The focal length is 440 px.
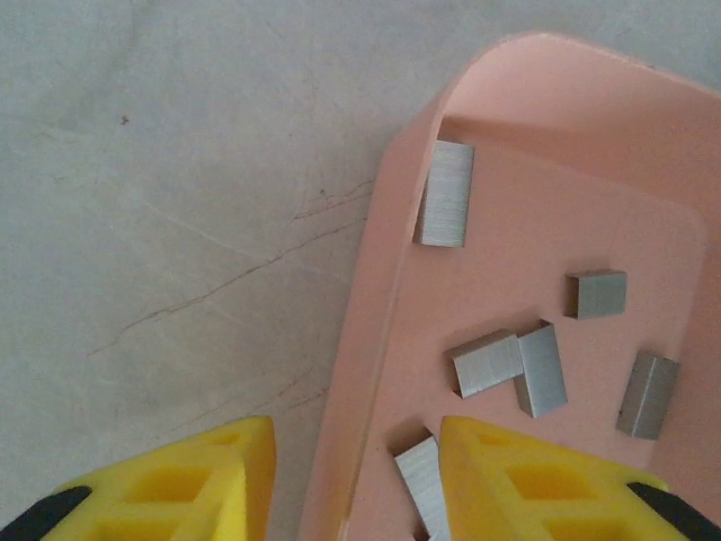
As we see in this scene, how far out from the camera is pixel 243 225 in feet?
0.341

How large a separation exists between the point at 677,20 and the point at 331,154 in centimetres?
11.5

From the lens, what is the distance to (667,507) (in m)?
0.057

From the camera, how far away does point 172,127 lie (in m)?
0.097

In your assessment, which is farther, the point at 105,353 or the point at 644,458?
the point at 644,458

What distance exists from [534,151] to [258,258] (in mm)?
79

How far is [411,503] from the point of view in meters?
0.126

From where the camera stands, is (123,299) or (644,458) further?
(644,458)

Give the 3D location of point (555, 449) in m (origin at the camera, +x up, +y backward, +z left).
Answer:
(-0.029, -0.073, -0.034)

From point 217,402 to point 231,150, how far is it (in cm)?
6.0

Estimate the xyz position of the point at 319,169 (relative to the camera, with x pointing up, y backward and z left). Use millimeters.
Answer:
(25, -107, 8)

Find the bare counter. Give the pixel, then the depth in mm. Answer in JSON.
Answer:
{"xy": [169, 225], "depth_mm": 100}

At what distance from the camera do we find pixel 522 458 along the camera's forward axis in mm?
71

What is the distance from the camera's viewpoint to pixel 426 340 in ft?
0.397

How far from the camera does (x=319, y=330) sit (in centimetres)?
11.3

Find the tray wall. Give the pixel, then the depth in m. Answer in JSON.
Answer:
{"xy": [377, 338], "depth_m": 0.073}

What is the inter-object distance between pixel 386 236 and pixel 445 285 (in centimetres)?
4.3

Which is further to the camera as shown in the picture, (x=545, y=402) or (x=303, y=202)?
(x=545, y=402)

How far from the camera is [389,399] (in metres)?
0.120
